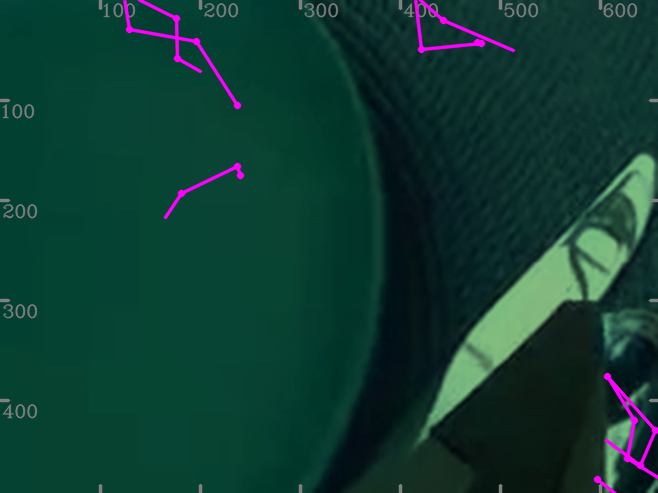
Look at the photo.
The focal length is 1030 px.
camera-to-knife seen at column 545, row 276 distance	26 cm.
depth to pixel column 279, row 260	28 cm.
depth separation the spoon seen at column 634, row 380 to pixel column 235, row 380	7 cm.
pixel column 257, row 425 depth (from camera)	28 cm.
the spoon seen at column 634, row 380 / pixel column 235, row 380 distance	11 cm.
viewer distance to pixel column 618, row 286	25 cm.
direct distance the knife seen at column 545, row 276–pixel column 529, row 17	7 cm.
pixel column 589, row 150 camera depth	26 cm.
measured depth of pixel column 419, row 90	28 cm.
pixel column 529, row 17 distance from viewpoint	27 cm.
